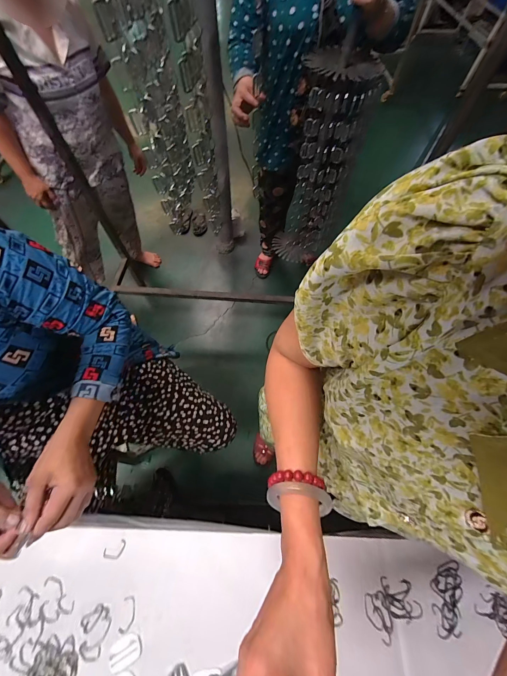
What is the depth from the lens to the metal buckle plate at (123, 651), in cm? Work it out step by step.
Edges: (109, 667), (141, 639)
Real size across the view ~ 6.3 cm
Size in the image = sqrt((141 - 109)**2 + (667 - 639)**2) = 43 px
Focal length ~ 280 px
Depth = focal length * real size / size in the image = 280 * 6.3 / 43 = 41.0 cm
